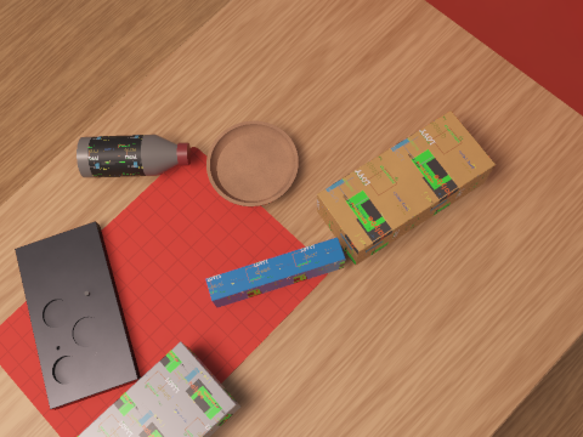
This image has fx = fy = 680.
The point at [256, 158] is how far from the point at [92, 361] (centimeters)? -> 33 centimetres
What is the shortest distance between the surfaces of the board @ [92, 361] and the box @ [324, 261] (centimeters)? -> 11 centimetres
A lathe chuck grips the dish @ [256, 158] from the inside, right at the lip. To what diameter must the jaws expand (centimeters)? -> 11 centimetres
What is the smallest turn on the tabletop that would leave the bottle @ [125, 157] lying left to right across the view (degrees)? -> 1 degree
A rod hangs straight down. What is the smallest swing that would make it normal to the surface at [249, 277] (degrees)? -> 0 degrees
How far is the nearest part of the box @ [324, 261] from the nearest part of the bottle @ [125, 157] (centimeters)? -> 16 centimetres
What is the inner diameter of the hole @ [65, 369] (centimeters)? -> 3 centimetres
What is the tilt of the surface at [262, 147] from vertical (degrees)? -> 90 degrees
